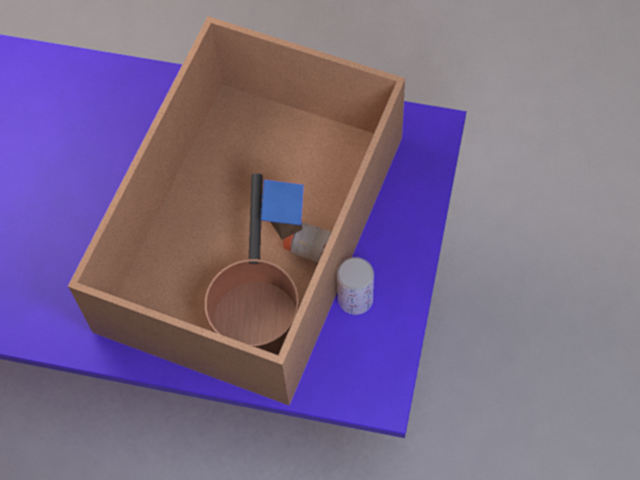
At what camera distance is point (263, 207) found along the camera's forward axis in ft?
7.62

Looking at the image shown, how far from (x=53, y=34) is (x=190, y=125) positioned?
110.5cm

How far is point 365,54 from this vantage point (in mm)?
3382

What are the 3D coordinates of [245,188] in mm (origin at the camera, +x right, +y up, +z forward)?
(-147, 102, 2501)

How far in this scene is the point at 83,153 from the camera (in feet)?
8.37

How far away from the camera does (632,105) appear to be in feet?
10.79

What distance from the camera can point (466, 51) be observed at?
3.38 metres

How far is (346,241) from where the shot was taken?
2.32m

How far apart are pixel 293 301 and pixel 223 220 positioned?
22.6cm

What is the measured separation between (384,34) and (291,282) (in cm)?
128.4

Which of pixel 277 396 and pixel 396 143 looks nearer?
pixel 277 396

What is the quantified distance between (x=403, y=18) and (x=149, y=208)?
1265 millimetres

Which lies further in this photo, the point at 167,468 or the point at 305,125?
the point at 167,468

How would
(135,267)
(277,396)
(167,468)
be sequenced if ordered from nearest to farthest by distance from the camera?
(277,396), (135,267), (167,468)

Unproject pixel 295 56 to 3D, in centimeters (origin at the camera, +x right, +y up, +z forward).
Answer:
(-4.6, 34.7, 240.1)

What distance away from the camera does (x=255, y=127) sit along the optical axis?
8.400 feet

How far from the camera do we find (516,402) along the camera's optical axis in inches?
116.31
